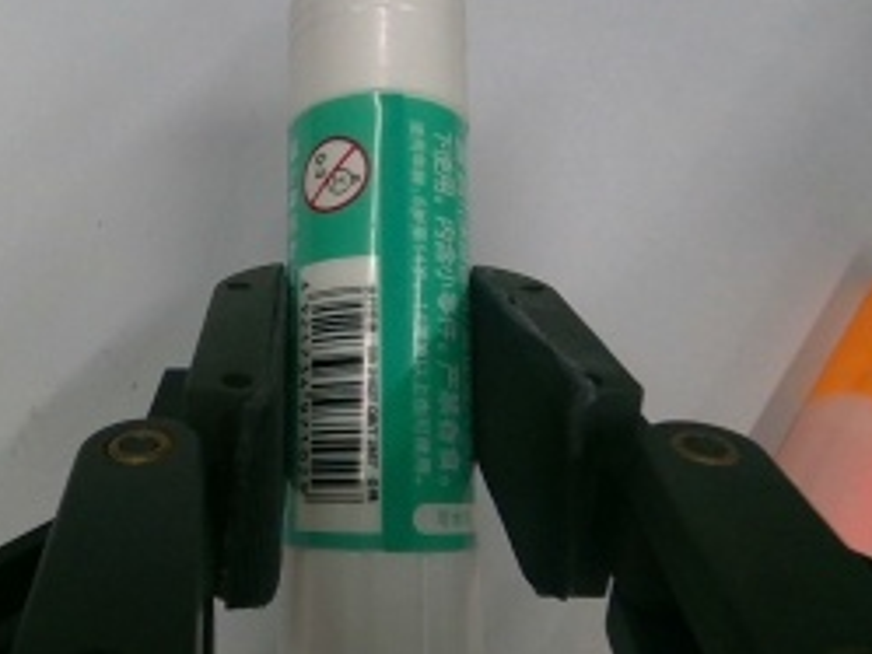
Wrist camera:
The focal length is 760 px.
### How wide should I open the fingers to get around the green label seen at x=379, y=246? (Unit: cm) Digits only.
2.0

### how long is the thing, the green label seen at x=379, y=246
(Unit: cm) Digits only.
5.0

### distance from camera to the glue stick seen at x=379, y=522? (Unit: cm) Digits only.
8.2

